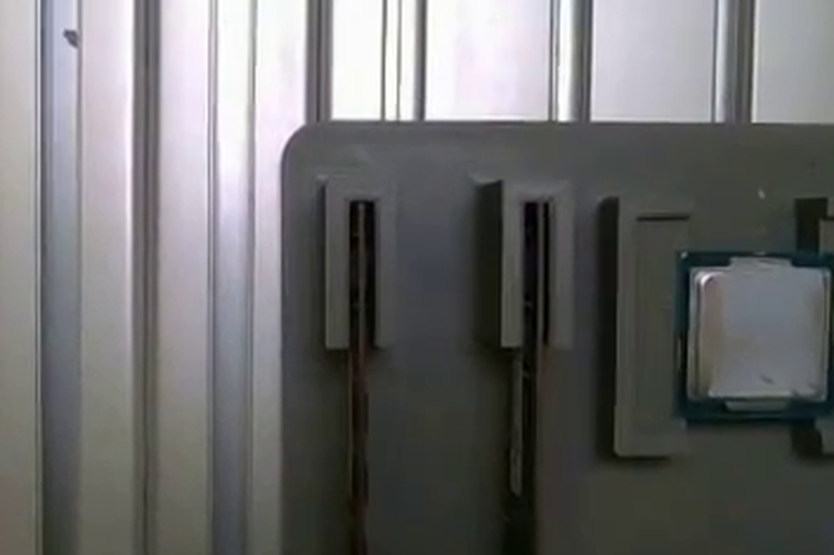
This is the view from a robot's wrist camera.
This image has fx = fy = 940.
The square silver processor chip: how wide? 0.032 m
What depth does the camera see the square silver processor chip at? 0.203 m
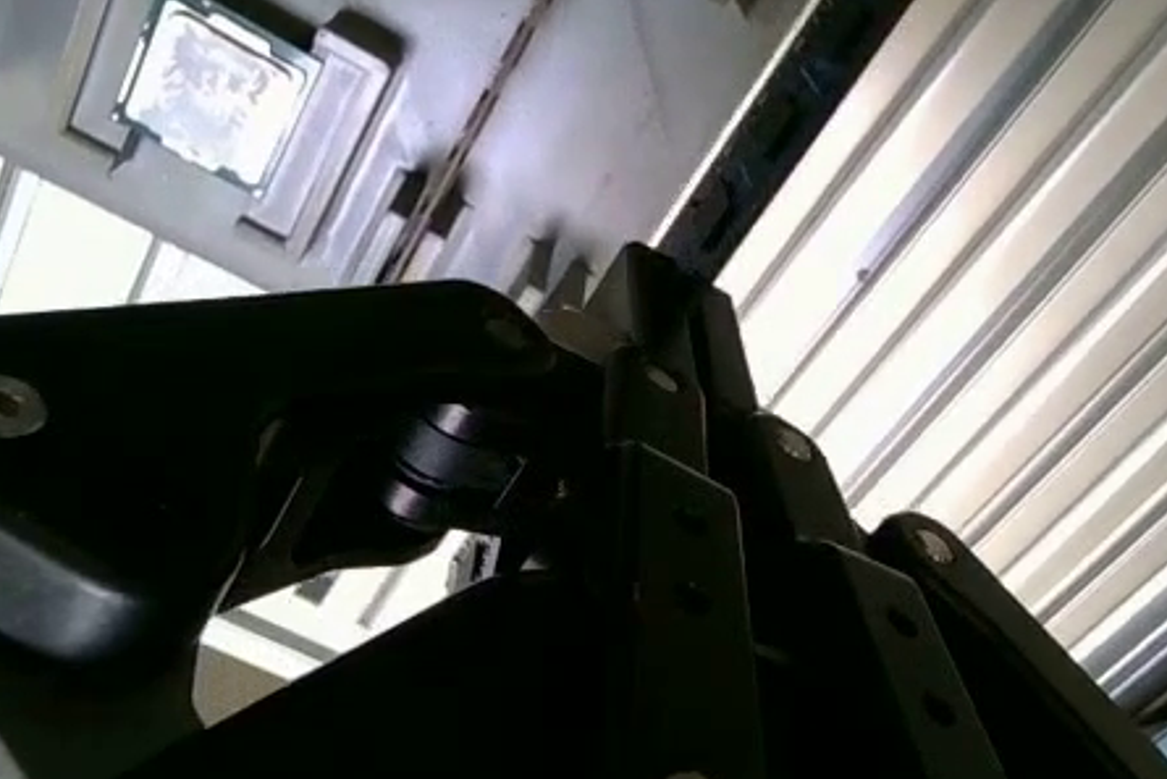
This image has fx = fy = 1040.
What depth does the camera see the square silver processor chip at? 0.229 m
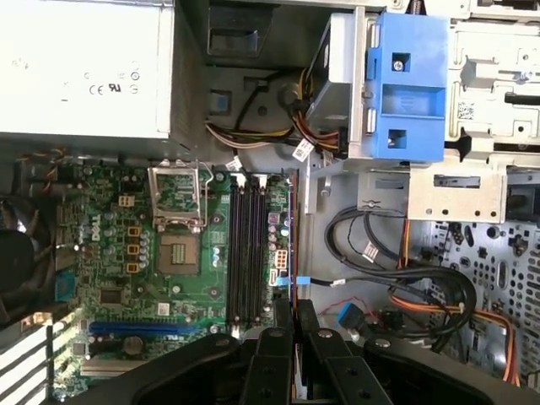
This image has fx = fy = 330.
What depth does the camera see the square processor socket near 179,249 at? 0.338 m
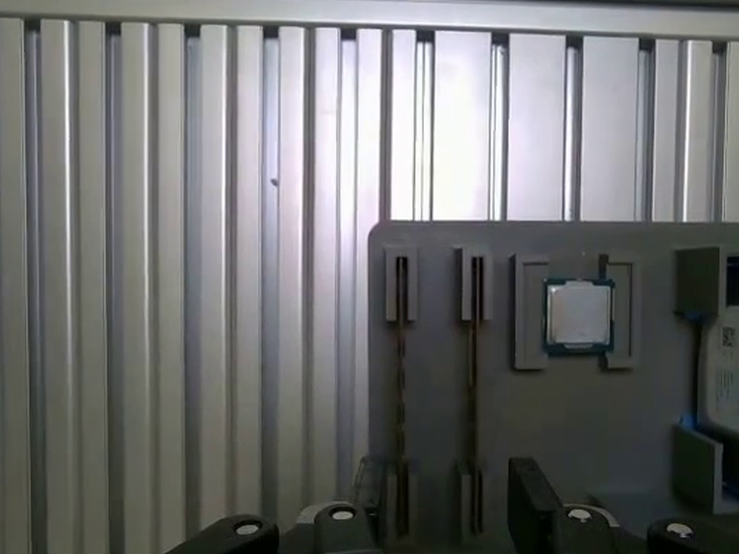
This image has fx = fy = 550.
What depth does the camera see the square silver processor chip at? 0.272 m
